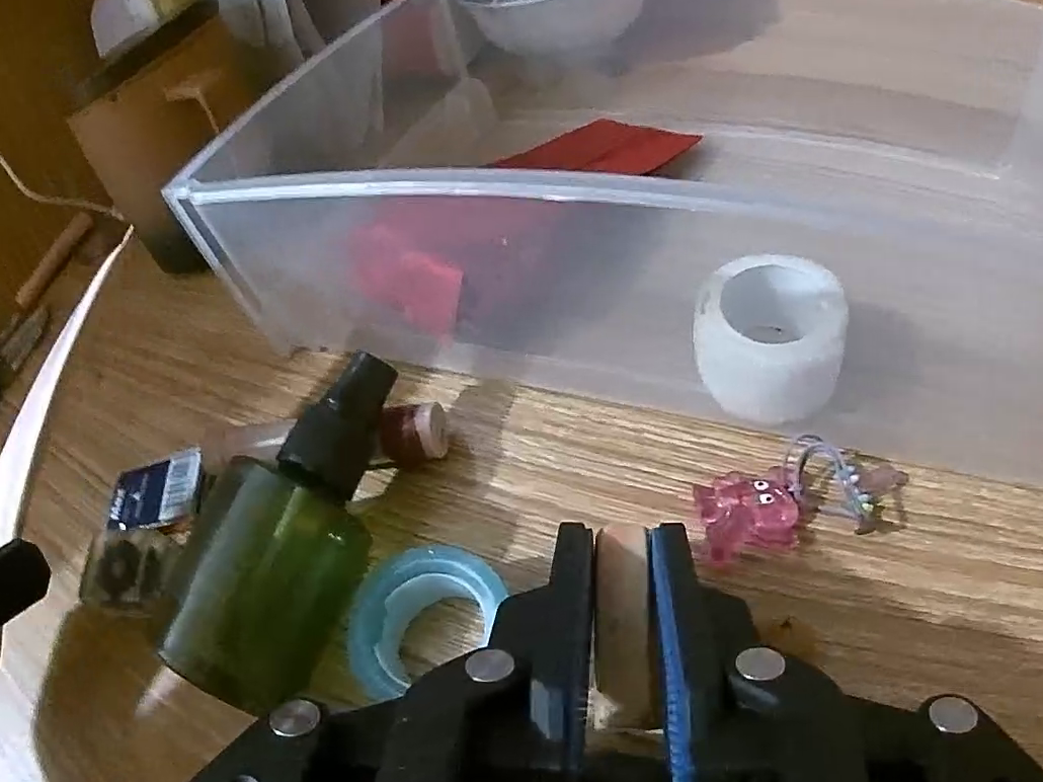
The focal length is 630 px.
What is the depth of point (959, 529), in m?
0.132
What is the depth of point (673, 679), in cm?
7.8
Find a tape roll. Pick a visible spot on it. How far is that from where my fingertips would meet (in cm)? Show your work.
Where the fingertips would meet: at (618, 561), depth: about 12.9 cm
Tape roll: at (773, 318), depth: about 12.0 cm
Ahead = object depth - fingertip depth = 12.0 - 12.9 = -0.9 cm
Right of the fingertips: about 3.0 cm
Down from the fingertips: about -5.0 cm
Distance = sqrt(ahead^2 + right^2 + down^2) = sqrt((-0.9)^2 + 3.0^2 + (-5.0)^2) = 5.9 cm
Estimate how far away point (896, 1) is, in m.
0.177
